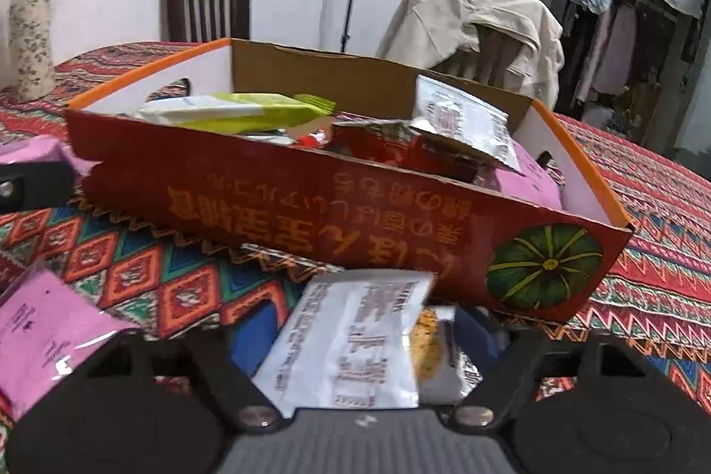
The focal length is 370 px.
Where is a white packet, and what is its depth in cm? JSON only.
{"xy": [445, 112], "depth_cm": 18.7}
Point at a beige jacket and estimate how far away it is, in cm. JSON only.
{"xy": [434, 22], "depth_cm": 99.0}
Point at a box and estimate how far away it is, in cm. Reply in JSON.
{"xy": [500, 253], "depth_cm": 16.3}
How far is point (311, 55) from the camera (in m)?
0.340
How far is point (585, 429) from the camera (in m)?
0.046
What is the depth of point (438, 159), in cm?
18.3
